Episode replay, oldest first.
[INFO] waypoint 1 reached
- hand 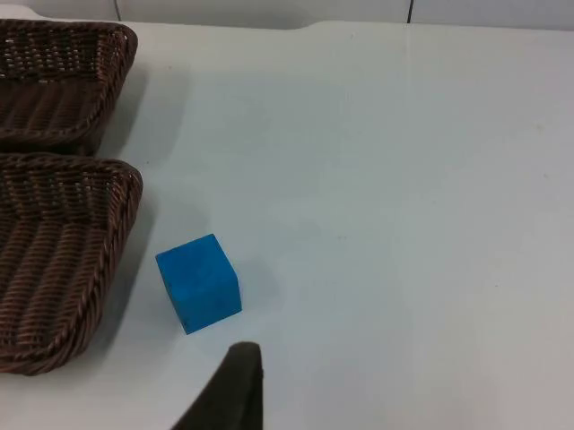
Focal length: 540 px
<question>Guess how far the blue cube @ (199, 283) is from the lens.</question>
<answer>about 407 millimetres</answer>
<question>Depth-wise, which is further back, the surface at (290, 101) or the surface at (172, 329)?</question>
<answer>the surface at (290, 101)</answer>
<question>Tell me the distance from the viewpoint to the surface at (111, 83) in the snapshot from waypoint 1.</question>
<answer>about 537 millimetres</answer>
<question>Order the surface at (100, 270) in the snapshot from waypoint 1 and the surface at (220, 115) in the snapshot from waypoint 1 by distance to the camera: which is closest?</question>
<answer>the surface at (100, 270) in the snapshot from waypoint 1</answer>
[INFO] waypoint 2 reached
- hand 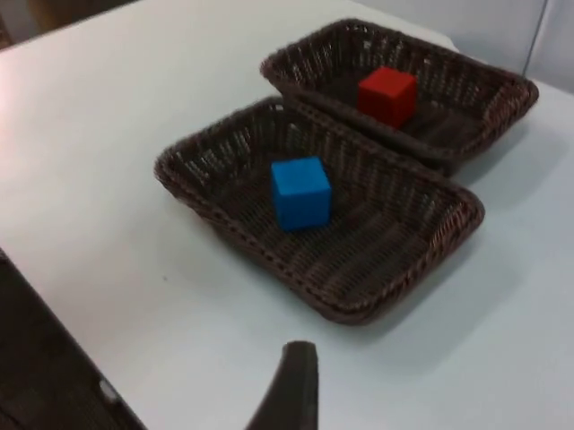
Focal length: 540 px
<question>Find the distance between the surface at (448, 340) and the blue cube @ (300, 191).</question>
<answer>about 186 millimetres</answer>
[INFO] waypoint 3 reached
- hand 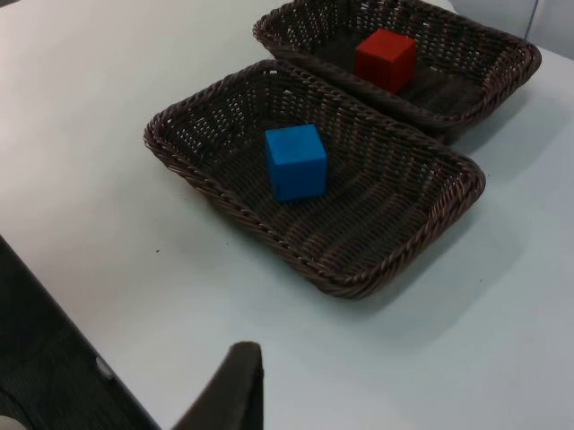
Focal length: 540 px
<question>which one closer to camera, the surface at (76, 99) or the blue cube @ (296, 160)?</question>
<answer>the blue cube @ (296, 160)</answer>
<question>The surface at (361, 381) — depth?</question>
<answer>about 420 millimetres</answer>
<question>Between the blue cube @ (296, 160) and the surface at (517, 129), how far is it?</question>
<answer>about 283 millimetres</answer>
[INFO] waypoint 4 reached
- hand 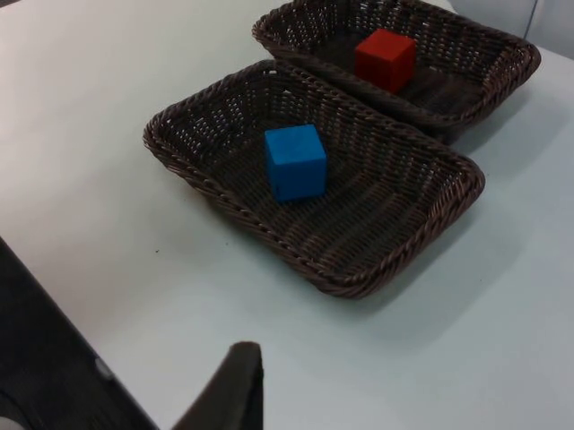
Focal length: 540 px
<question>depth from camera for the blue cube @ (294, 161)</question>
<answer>about 495 millimetres</answer>
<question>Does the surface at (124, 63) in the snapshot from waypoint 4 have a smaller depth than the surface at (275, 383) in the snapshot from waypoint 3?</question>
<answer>no</answer>
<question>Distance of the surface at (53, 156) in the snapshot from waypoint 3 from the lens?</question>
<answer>about 604 millimetres</answer>
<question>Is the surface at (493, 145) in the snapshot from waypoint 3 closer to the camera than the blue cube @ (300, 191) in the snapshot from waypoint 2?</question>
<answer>no</answer>
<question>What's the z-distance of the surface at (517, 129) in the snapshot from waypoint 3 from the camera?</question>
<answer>about 617 millimetres</answer>
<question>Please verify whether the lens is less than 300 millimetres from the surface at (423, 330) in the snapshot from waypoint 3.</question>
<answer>no</answer>
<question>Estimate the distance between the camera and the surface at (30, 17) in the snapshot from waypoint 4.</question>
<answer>about 816 millimetres</answer>
